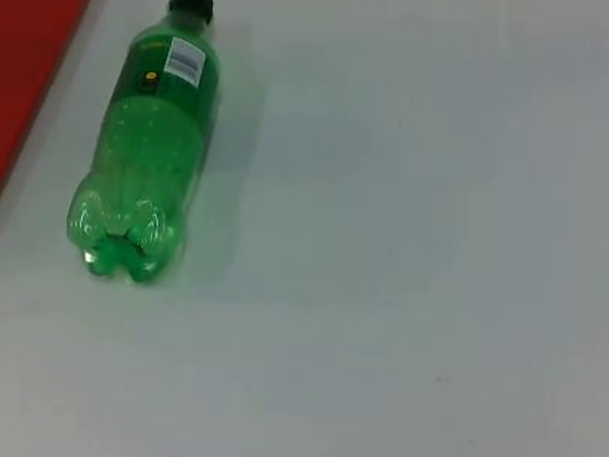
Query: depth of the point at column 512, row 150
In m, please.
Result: Maybe 0.58 meters.
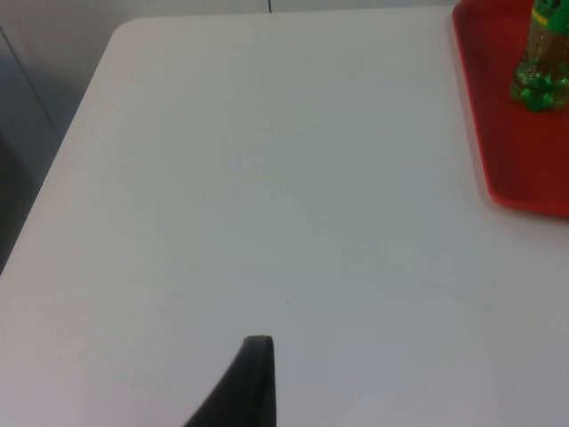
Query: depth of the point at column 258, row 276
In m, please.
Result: Maybe 0.47 meters.
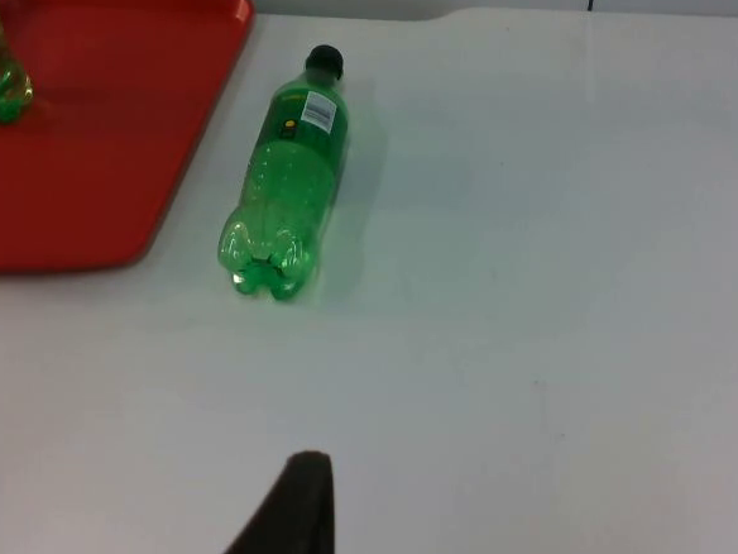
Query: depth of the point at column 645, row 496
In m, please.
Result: Maybe 0.41 meters.
